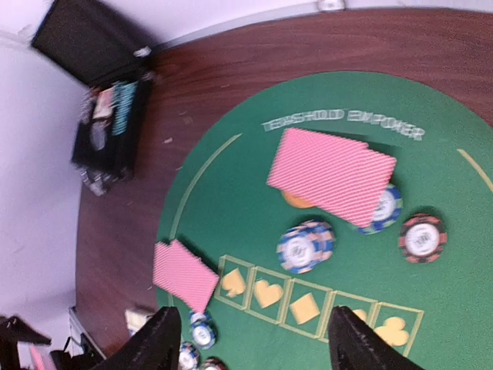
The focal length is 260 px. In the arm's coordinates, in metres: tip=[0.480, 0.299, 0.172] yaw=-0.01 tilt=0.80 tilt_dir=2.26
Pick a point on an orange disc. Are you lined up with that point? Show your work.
Orange disc: pixel (296, 202)
Where the gripper would land, going straight down: (348, 265)
Gap right in the image ≈ -0.049 m
Gap up in the image ≈ 0.063 m
Image right, in the arm's axes = (cos(yaw), sin(yaw)) = (cos(-0.01), sin(-0.01)) = (1.000, -0.010)
Image up, in the arm's axes = (-sin(yaw), cos(yaw)) = (0.010, 1.000)
Move = gap right × image right + gap up × image up = -0.049 × (1.000, -0.010) + 0.063 × (0.010, 1.000) = (-0.048, 0.063) m
Goal = tip + move = (0.480, 0.299) + (-0.048, 0.063) = (0.432, 0.362) m
Distance to move = √((-0.048)² + 0.063²) = 0.079 m
Lined up (within 0.02 m)? 0.079 ≥ 0.02, so no
